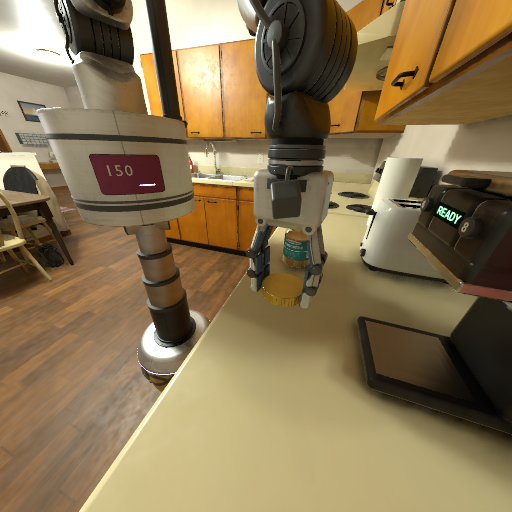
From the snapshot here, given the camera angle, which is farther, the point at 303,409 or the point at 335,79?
the point at 303,409

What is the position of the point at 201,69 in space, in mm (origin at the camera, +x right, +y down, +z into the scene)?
(-540, -1847, 1899)

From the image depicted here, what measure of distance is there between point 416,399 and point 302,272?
0.317m

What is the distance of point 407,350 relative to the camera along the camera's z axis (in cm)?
29.6

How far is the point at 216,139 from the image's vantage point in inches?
90.03

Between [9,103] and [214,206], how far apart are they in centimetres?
697.9

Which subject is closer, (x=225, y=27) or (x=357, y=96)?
(x=357, y=96)

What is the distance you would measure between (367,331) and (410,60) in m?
0.669

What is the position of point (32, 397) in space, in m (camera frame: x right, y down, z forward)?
(-1.206, 0.764, 1.035)

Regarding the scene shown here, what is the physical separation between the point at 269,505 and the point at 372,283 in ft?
1.459

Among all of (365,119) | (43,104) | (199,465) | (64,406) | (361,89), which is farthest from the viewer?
(43,104)

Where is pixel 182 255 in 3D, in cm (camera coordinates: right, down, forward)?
(-93.9, -0.6, 244.8)

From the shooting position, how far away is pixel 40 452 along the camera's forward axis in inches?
33.48

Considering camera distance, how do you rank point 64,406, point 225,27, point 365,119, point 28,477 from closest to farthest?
point 28,477
point 64,406
point 365,119
point 225,27

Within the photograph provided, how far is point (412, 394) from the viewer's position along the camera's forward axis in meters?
0.245

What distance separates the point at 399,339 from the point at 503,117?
0.791 m

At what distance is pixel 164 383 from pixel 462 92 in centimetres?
134.7

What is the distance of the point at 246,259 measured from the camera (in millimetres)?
2397

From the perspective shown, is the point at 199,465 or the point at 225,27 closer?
the point at 199,465

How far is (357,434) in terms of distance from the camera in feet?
0.730

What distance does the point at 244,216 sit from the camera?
2120mm

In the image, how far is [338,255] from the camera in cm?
60.9

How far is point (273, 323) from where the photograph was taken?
0.363m
